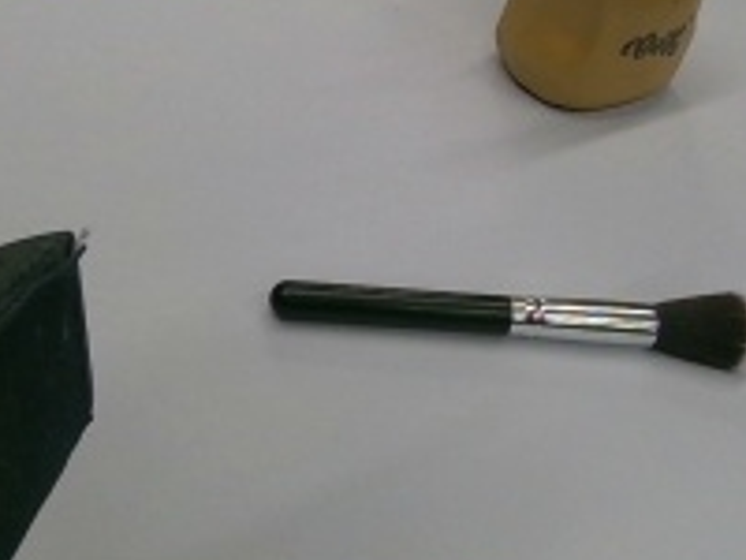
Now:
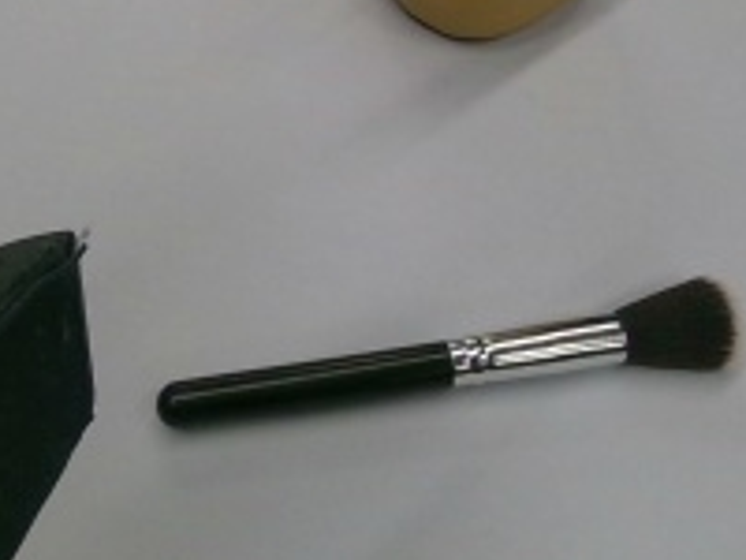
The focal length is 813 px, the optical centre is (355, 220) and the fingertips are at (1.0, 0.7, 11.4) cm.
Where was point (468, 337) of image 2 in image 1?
[527, 296]
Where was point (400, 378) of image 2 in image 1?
[466, 315]
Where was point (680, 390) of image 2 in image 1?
[697, 379]
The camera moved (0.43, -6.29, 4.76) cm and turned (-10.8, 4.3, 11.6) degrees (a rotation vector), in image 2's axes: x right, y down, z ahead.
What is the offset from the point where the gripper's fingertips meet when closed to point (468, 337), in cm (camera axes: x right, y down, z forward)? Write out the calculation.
In image 1: (527, 296)
Lens distortion: small
With the camera's turn undone = (527, 296) rotated by (10.8, -4.3, -11.6) degrees = (461, 114)
Parallax in y = 114 - 337 = -223 px
Pixels from centre = 114 - 220 = -106 px
Depth = (focal length × move down - pixels from centre × move ahead) / parallax = (813 × (-6.29) - (-106) × 4.76) / (-223) = (-5113.77 - (-504.56)) / (-223) = -4609.21 / (-223) = 20.7 cm
Right of the camera = (x - centre x) × depth / focal length = (468 - 355) × 20.7 / 813 = 2.9 cm
Down from the camera = (y - centre y) × depth / focal length = (337 - 220) × 20.7 / 813 = 3.0 cm
From the fingertips = (right, down, depth) - fingertips = (2.9, 3.0, 20.7) - (1.0, 0.7, 11.4) = (1.9, 2.3, 9.3) cm
Would closing now pinch that exact spot? no
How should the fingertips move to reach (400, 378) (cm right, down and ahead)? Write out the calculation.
In image 1: (466, 315)
Lens distortion: small
With the camera's turn undone = (466, 315) rotated by (10.8, -4.3, -11.6) degrees = (406, 144)
Parallax in y = 144 - 378 = -234 px
Pixels from centre = 144 - 220 = -76 px
Depth = (focal length × move down - pixels from centre × move ahead) / parallax = (813 × (-6.29) - (-76) × 4.76) / (-234) = (-5113.77 - (-361.76)) / (-234) = -4752.01 / (-234) = 20.3 cm
Right of the camera = (x - centre x) × depth / focal length = (400 - 355) × 20.3 / 813 = 1.1 cm
Down from the camera = (y - centre y) × depth / focal length = (378 - 220) × 20.3 / 813 = 3.9 cm
From the fingertips = (right, down, depth) - fingertips = (1.1, 3.9, 20.3) - (1.0, 0.7, 11.4) = (0.1, 3.2, 8.9) cm
Would closing now pinch that exact spot? no
